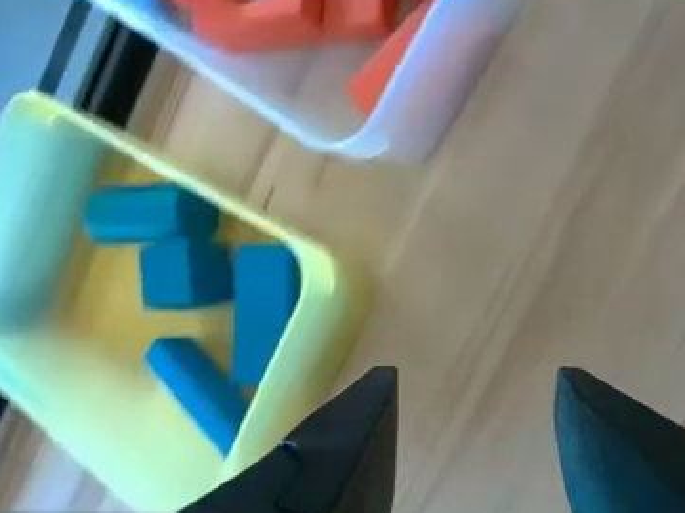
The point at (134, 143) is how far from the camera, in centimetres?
I'd estimate 31.8 centimetres.
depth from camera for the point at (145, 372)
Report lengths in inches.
13.3 inches, roughly.
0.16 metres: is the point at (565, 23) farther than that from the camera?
Yes
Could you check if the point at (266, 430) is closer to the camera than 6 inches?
No
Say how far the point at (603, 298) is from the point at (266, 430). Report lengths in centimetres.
About 14.1 centimetres.
